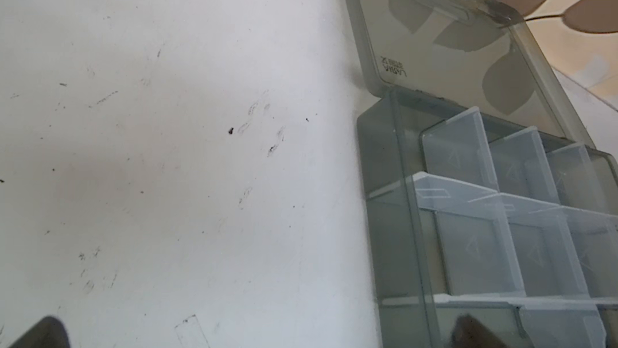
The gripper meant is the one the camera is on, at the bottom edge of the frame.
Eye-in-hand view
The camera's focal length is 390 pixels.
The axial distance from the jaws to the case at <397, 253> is 4.6 inches.
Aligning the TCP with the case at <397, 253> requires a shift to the right.
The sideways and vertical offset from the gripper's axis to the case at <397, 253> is 3.4 inches to the right and 3.6 inches down.
